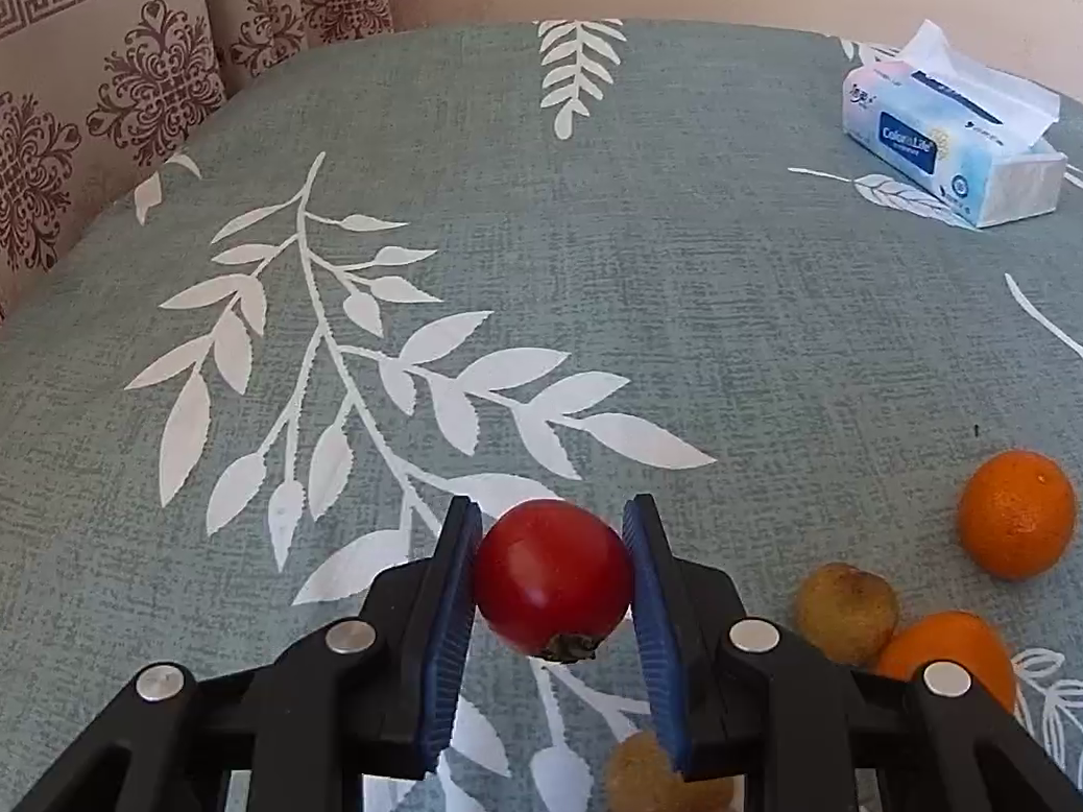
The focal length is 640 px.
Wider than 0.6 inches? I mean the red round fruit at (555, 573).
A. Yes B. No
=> A. Yes
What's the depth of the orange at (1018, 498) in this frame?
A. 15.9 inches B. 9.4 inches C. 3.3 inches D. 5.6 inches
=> D. 5.6 inches
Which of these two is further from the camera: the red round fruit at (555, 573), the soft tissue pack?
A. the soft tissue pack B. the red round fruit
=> A. the soft tissue pack
